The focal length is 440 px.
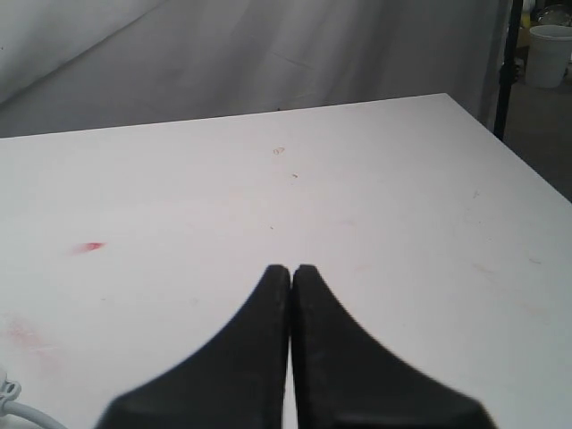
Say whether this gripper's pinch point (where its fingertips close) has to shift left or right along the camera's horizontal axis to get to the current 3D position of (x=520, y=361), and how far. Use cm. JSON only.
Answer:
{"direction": "right", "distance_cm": 15.8}

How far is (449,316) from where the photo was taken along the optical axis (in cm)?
33.7

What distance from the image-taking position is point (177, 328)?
1.120 ft

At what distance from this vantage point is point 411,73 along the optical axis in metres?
0.976

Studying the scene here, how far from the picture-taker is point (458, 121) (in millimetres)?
618

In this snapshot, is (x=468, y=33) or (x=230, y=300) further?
(x=468, y=33)

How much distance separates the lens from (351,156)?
0.551 m

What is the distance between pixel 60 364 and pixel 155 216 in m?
0.178

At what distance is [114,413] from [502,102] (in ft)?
3.678

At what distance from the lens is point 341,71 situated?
3.118ft

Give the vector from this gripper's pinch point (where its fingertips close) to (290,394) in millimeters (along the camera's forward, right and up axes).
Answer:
(169, 1, -96)

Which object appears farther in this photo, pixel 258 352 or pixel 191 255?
pixel 191 255

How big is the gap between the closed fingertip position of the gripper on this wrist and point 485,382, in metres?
0.232

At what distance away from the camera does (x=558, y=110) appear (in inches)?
84.04

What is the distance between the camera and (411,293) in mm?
359

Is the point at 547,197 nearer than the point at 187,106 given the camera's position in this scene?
Yes

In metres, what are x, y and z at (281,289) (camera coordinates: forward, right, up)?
(0.100, -0.001, -0.021)

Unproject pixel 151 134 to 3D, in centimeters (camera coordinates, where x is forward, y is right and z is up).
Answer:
(63.7, -19.3, 8.9)

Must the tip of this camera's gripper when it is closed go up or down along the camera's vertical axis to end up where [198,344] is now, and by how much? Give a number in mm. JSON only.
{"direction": "down", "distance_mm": 76}

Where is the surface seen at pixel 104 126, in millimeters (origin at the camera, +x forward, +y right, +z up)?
(931, -381, 146)

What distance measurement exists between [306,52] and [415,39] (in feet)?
0.768

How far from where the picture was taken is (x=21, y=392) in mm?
302

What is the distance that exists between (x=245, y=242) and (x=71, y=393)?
185mm

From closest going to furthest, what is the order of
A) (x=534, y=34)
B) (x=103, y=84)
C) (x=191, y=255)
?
(x=191, y=255) < (x=103, y=84) < (x=534, y=34)

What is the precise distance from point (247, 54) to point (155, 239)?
57.5cm

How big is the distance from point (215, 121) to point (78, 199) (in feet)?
0.782

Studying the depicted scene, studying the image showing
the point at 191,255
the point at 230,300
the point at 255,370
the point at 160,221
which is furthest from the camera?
the point at 160,221
